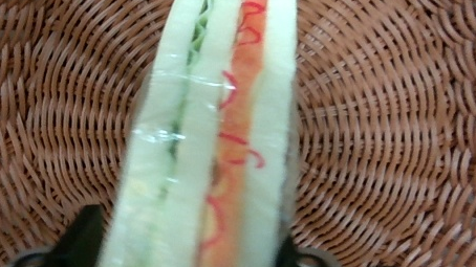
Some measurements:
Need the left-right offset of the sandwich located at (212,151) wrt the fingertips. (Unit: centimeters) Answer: Right by 1.1 centimeters.
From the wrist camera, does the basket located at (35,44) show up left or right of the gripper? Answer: Left.
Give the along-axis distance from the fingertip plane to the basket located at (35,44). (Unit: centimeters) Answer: 5.8 centimeters.
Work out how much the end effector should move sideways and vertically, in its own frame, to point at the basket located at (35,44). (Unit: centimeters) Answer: Left by 8.0 centimeters / up by 6.9 centimeters.
